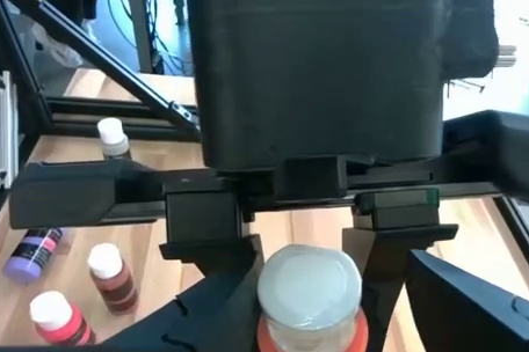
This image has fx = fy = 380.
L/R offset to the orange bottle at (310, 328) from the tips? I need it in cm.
left 0.9
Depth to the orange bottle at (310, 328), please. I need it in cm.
9.3
